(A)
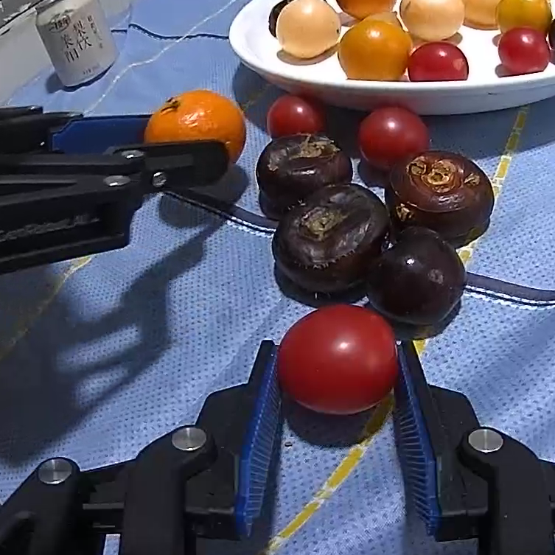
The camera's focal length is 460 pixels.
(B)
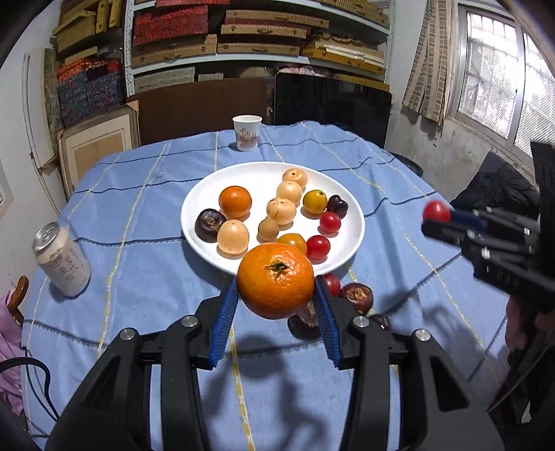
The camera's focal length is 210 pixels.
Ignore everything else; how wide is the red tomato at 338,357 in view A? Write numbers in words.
Three centimetres.
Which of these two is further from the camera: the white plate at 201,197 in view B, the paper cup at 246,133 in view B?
The paper cup.
